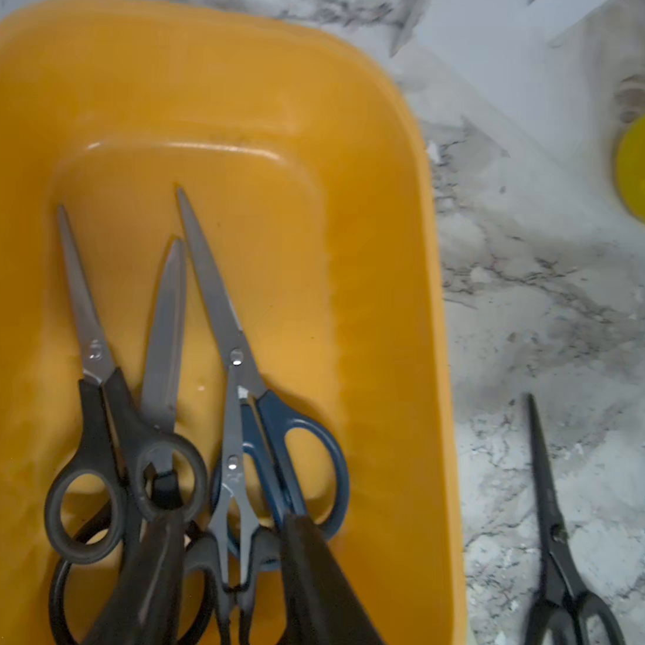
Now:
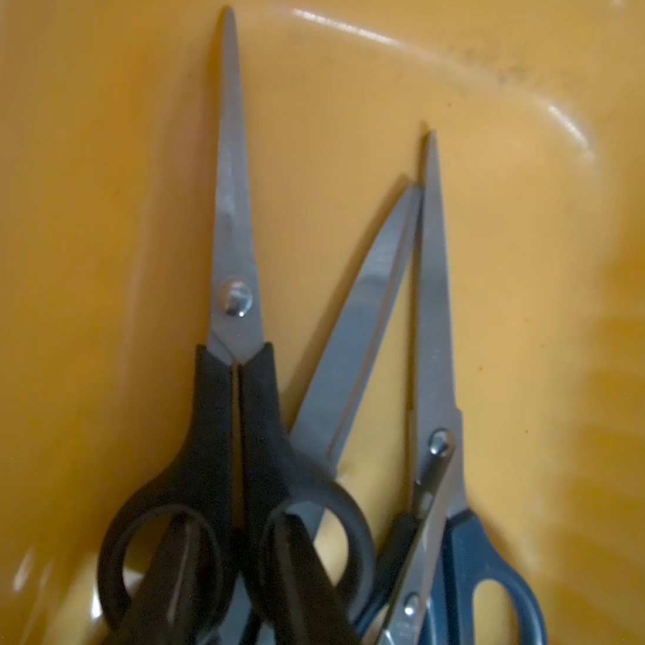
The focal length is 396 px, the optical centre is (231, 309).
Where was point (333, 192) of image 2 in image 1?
[156, 184]
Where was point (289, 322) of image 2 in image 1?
[142, 260]
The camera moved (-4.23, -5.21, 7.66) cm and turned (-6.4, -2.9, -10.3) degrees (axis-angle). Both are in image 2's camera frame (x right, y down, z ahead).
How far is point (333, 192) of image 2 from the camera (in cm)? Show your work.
Match in image 1: (156, 184)
Lens distortion: small, but non-square pixels can throw off triangulation
Estimated depth ≈ 10.8 cm
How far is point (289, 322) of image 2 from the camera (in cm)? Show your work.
Match in image 1: (142, 260)
Lens distortion: small
Corrected for the turn = (142, 260) rotated by (6.4, 2.9, 10.3) degrees = (175, 202)
Shift in y = 202 − 322 = -120 px
Pixels from centre = 202 − 309 = -107 px
Depth = (focal length × move down − pixels from centre × move ahead) ÷ shift = (396 × (-5.21) − (-107) × 7.66) ÷ (-120) = (-2063.16 − (-819.62)) ÷ (-120) = -1243.54 ÷ (-120) = 10.4 cm
